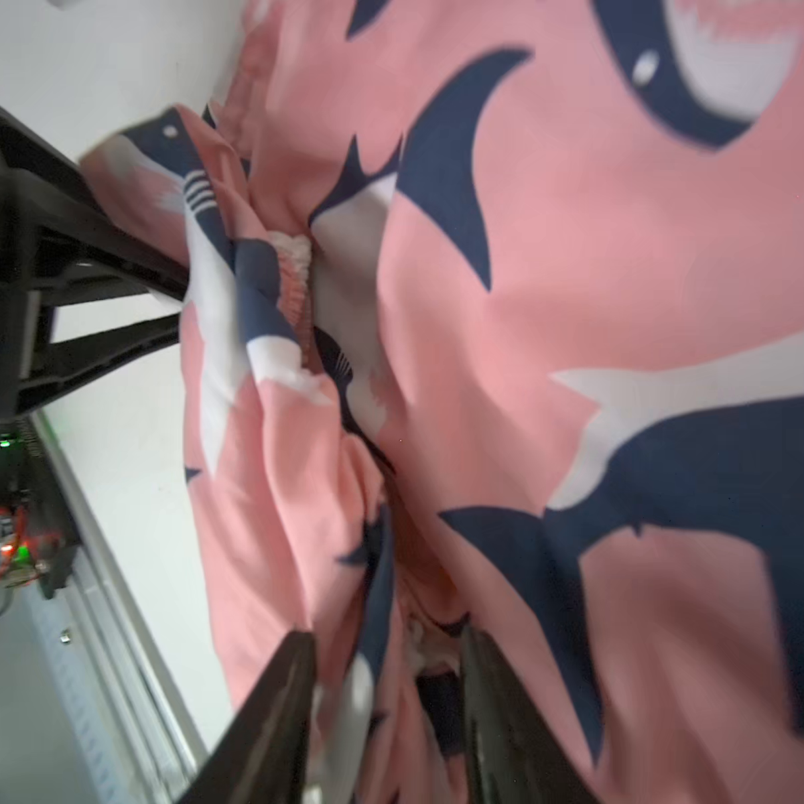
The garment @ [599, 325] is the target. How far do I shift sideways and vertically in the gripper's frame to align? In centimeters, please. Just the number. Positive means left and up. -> -5.0, 5.7
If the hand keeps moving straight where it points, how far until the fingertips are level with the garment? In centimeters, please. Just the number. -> 3.5
